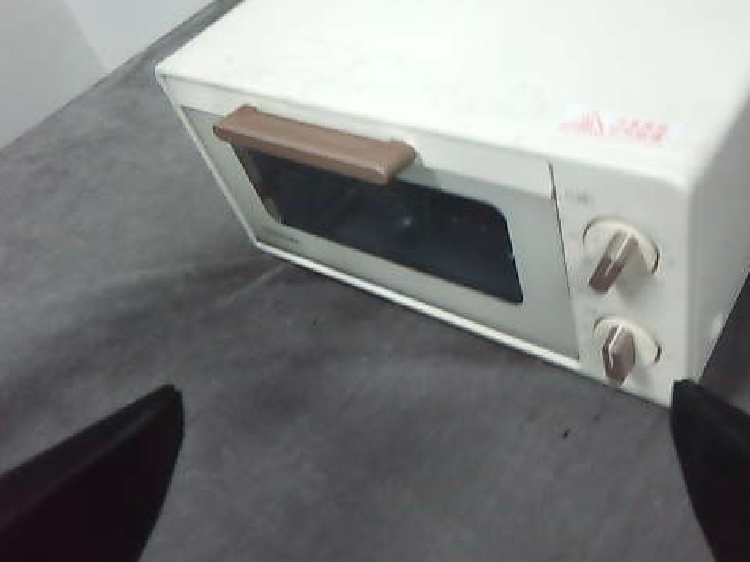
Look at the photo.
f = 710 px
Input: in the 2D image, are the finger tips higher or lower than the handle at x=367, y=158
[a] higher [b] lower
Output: b
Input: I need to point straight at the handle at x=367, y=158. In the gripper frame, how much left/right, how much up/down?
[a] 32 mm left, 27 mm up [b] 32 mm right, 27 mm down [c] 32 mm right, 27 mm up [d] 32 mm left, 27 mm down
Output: d
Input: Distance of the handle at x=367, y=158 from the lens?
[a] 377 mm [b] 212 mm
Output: a
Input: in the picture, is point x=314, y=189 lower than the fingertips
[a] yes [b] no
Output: b
